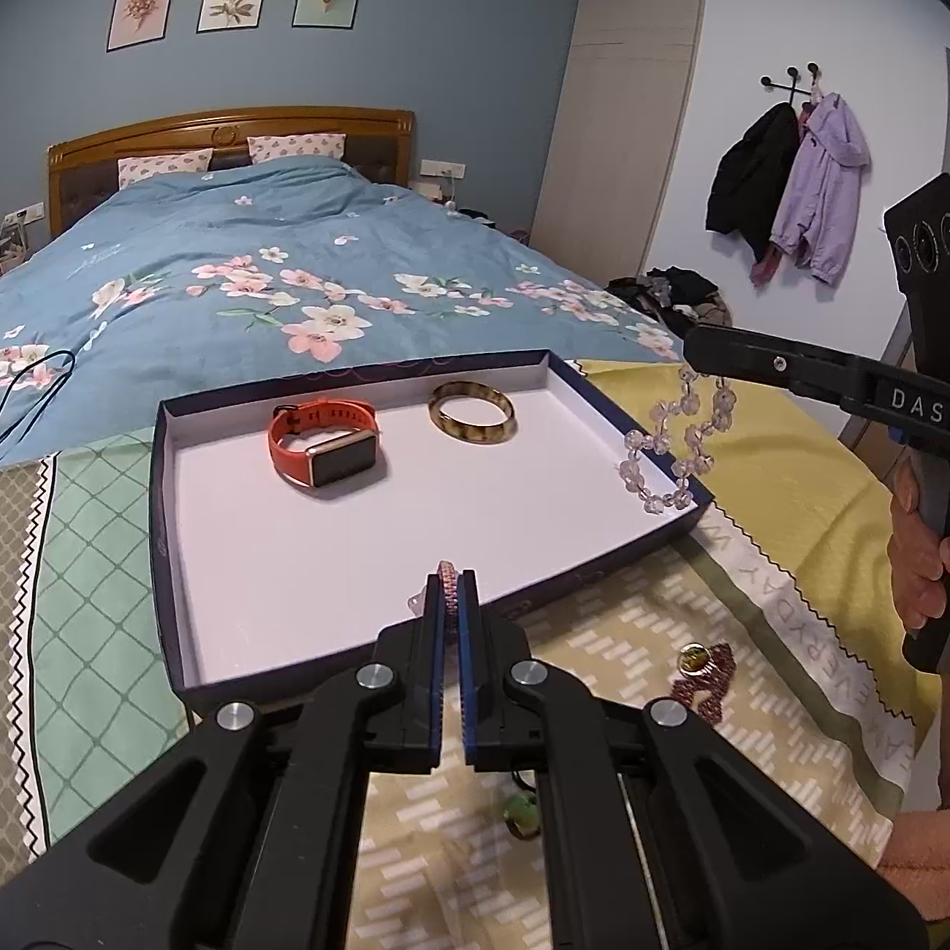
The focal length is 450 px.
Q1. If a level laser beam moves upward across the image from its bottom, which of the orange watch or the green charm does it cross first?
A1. The green charm

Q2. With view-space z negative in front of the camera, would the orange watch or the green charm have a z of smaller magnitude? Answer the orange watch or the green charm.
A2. The green charm

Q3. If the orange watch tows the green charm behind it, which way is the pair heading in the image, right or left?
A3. Left

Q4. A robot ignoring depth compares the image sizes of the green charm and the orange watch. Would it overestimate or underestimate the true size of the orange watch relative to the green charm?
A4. Underestimate

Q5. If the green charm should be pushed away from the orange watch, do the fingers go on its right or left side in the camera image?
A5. Left

